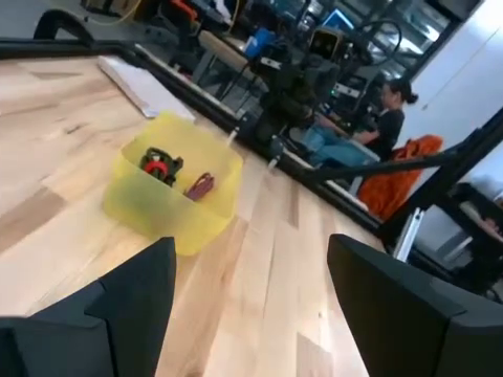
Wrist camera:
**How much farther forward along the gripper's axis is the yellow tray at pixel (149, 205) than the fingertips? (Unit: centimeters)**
20

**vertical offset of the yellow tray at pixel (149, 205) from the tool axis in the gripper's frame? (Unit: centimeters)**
down by 7

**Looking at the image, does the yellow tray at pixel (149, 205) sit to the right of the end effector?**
No.

